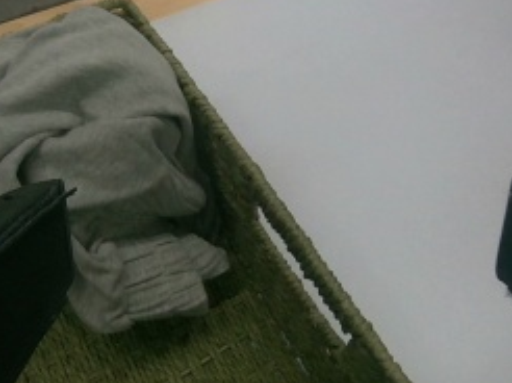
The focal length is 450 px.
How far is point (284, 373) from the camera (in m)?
0.27
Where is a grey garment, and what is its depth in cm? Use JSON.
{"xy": [82, 119], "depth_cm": 21.5}
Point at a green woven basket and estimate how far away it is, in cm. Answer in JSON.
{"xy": [257, 356], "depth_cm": 27.3}
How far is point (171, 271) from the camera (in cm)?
23.7
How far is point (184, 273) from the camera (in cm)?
24.1
